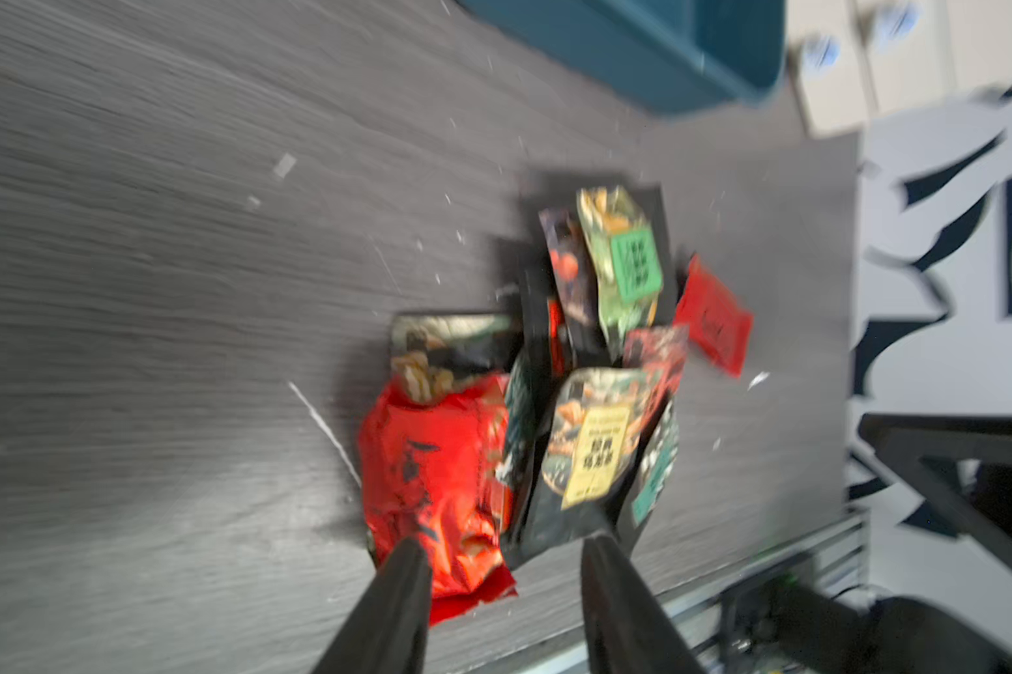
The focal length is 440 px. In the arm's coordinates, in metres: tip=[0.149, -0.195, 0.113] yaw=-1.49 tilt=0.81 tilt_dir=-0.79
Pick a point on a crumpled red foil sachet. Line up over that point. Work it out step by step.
Crumpled red foil sachet: at (437, 469)
Where the gripper would land: (355, 474)
Offset right in the image ~ 0.020 m
Offset up in the image ~ 0.003 m
Image right, in the arm's axes = (cos(yaw), sin(yaw)) = (cos(-1.49), sin(-1.49)) = (0.081, -0.997)
Image up, in the arm's axes = (-sin(yaw), cos(yaw)) = (0.997, 0.081)
Move = offset right * image right + offset up * image up = 0.020 * (0.081, -0.997) + 0.003 * (0.997, 0.081) = (0.005, -0.020) m
New position = tip + move = (0.149, -0.195) + (0.005, -0.020) = (0.154, -0.215) m
Length of the move = sqrt(0.005**2 + (-0.020)**2) = 0.021 m
Lined up before moving (within 0.02 m)? 0.021 >= 0.02, so no
